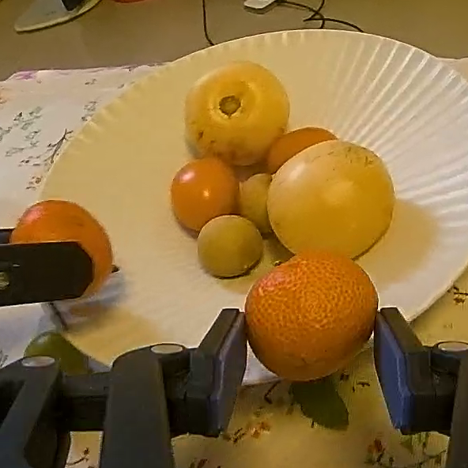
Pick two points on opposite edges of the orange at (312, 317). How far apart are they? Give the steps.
Actual span ≈ 3.0 cm
Edges: (281, 265), (343, 366)
Span in the image = √((343 - 281)² + (366 - 265)²) = 119 px
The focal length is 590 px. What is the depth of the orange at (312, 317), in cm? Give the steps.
Distance = focal length × actual span / span in the image = 590 × 3.0 / 119 = 14.9 cm
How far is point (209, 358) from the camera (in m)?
0.108
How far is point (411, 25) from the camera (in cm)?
96.6
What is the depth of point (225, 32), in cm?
107.4
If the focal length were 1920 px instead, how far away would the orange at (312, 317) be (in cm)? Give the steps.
Distance = focal length × actual span / span in the image = 1920 × 3.0 / 119 = 48.4 cm
